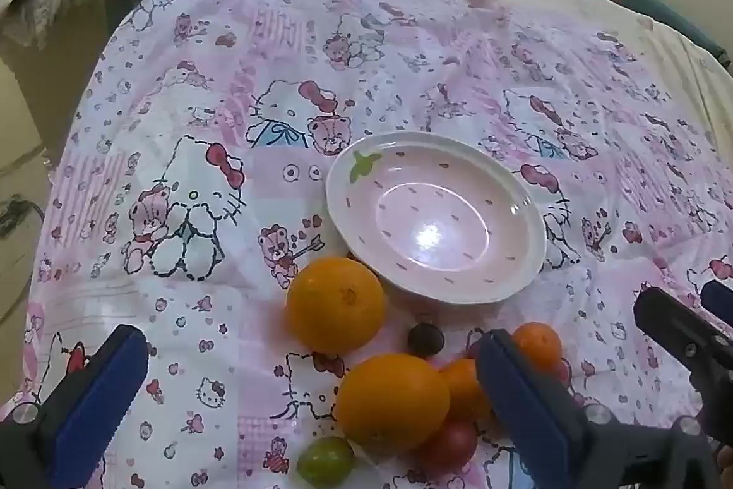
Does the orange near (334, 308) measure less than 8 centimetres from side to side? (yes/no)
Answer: yes
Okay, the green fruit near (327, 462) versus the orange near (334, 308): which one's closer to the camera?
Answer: the green fruit
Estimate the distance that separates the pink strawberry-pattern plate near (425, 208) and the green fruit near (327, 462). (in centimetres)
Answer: roughly 23.7 centimetres
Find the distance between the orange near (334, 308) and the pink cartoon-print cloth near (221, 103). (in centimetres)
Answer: roughly 25.9 centimetres
